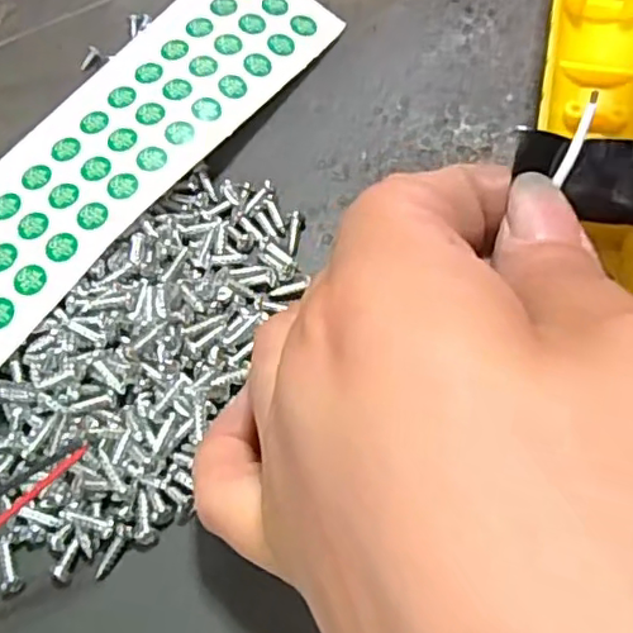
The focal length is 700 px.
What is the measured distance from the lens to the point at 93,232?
202 millimetres

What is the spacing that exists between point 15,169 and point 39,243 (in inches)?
1.27

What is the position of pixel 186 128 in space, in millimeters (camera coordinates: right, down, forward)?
(-41, -60, 218)

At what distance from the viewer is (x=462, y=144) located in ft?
0.746

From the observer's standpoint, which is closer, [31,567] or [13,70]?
[31,567]

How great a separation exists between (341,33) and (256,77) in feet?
0.129

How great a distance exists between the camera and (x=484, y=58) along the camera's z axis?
0.781ft

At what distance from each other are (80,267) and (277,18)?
0.115 m

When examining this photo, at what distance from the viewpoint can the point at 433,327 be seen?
3.71 inches

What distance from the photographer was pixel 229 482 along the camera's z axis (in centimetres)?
15.4

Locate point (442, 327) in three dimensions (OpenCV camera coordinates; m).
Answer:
(0.016, 0.001, 0.094)

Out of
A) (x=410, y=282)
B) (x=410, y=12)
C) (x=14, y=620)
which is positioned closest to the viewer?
(x=410, y=282)

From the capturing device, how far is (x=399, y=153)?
0.228 m

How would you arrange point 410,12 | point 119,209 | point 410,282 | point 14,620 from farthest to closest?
point 410,12 → point 119,209 → point 14,620 → point 410,282

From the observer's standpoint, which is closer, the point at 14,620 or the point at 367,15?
the point at 14,620

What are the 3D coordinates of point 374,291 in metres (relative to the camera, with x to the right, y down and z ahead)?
(0.008, -0.004, 0.101)

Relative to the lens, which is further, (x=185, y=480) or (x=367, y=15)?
(x=367, y=15)

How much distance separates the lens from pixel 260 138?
0.233 metres

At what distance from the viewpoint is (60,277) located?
0.198m

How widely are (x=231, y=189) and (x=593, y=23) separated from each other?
126 millimetres

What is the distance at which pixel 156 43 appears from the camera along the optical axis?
0.235 meters

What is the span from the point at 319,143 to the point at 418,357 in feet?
0.499

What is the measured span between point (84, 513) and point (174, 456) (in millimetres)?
26
